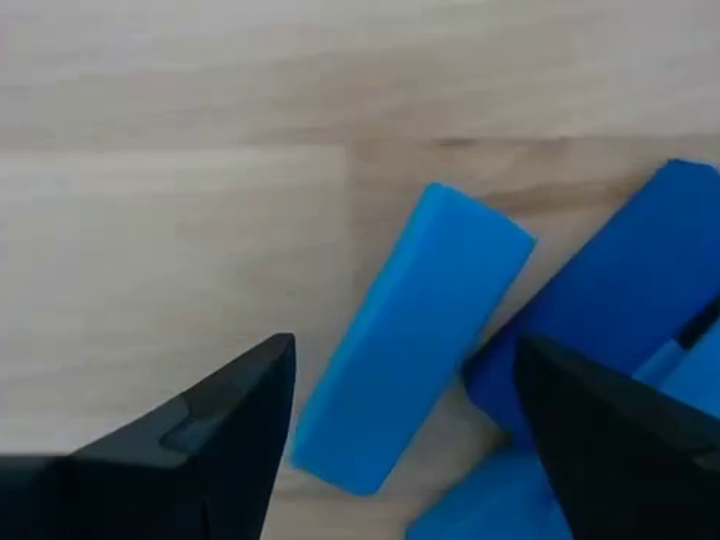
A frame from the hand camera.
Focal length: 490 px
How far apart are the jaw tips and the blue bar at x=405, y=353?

Looks like 4mm.

